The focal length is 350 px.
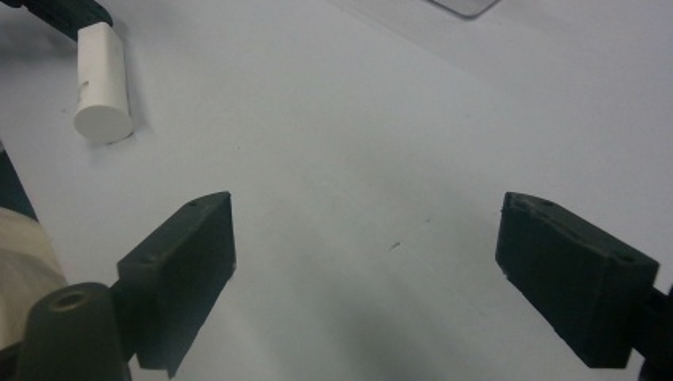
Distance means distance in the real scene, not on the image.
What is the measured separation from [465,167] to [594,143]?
0.062 m

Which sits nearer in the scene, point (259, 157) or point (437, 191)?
point (437, 191)

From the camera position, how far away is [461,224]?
0.152m

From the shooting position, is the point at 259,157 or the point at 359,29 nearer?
the point at 259,157

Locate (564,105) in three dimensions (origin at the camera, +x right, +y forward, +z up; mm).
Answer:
(118, 177, 43)

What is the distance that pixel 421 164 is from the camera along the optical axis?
16.9 centimetres

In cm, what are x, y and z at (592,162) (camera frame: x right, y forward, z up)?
(11.9, 15.9, 1.3)

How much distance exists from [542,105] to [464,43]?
0.199 ft

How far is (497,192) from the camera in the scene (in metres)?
0.157

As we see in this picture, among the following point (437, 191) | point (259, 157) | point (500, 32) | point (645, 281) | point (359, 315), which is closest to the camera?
point (645, 281)

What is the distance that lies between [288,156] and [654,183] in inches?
6.64

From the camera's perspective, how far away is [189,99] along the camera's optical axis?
0.689ft

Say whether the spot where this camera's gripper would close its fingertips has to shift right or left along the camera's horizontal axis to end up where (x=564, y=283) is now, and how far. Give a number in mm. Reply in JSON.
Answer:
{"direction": "right", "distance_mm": 39}

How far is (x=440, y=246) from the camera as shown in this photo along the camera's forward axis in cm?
14.8

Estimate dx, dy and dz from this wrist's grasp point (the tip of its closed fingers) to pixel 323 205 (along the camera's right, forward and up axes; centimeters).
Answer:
(-1.5, 5.2, -0.1)

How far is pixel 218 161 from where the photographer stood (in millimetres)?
184

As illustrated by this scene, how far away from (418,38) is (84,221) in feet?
0.702

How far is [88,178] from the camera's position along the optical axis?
188 millimetres

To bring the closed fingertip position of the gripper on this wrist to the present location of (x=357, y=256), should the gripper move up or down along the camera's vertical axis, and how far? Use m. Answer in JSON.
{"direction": "down", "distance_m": 0.022}

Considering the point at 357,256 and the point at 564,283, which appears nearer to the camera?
the point at 564,283

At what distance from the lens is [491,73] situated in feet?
0.633

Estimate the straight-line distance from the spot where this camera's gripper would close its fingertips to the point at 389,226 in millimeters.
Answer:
46

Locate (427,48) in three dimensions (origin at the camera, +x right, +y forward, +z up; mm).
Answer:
(56, 209, 86)

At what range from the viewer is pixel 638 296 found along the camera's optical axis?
2.41 inches

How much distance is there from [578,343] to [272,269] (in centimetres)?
11.3

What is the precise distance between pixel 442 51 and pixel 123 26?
232mm

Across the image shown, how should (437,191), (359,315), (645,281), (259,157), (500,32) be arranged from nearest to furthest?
(645,281) < (359,315) < (437,191) < (259,157) < (500,32)
